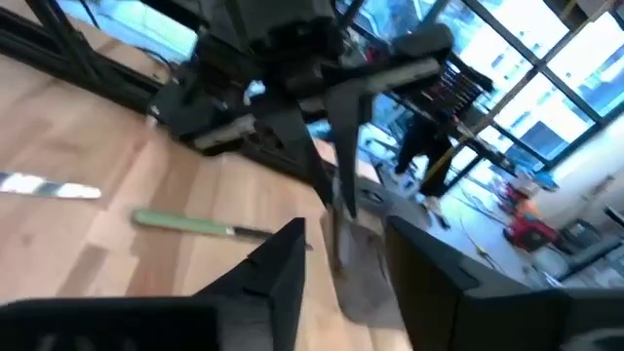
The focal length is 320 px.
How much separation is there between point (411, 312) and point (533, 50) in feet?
13.97

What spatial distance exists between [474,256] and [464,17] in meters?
2.37

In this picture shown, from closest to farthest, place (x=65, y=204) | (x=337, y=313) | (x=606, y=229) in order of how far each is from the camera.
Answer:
(x=65, y=204) → (x=337, y=313) → (x=606, y=229)

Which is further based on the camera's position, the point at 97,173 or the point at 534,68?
the point at 534,68

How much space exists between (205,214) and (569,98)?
4.78 metres

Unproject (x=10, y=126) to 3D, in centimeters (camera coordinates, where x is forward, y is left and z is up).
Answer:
(30.9, 30.6, 4.9)

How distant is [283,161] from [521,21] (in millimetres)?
3777

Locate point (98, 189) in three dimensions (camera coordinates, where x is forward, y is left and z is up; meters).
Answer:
(0.314, 0.221, -0.014)

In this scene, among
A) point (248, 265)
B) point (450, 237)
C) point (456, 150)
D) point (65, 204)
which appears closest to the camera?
point (248, 265)

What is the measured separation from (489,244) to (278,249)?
3.70 m

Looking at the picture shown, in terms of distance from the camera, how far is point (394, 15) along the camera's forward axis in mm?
3177

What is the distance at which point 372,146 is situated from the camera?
3.34m

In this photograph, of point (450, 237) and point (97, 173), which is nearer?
point (97, 173)

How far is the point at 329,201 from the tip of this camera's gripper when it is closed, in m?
0.08

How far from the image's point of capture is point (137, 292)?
265mm

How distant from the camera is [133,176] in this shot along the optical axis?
0.35m

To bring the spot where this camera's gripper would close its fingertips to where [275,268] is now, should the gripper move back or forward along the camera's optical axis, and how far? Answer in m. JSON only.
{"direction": "back", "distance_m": 0.042}

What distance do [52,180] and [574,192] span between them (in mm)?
5448

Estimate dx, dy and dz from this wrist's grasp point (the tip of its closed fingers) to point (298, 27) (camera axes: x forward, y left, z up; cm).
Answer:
(6.4, 2.2, 10.0)

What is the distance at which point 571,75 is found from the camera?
3628 millimetres

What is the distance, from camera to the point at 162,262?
297 millimetres

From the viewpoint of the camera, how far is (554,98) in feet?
12.43

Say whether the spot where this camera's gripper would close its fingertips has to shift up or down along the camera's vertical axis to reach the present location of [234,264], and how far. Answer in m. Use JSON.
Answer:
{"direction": "down", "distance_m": 0.078}

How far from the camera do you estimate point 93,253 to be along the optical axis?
0.27 meters

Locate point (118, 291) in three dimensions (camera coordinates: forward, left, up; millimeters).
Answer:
(258, 165, -95)

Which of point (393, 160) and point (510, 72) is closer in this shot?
point (393, 160)

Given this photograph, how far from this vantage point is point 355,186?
0.19m
